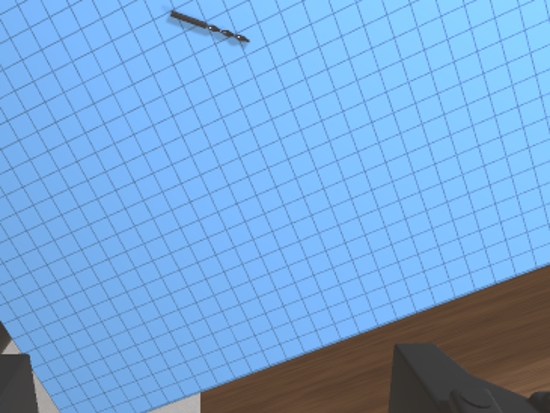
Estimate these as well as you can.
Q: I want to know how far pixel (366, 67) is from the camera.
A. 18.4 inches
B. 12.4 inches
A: B
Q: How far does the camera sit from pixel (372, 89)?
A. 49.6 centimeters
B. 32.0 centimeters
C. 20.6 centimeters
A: B
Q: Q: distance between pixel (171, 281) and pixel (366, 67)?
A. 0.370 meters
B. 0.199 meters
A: B
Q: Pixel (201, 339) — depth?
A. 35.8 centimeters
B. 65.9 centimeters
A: A
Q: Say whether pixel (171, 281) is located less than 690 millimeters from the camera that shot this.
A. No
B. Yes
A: B
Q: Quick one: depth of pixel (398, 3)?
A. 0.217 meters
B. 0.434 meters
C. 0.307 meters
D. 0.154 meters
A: C
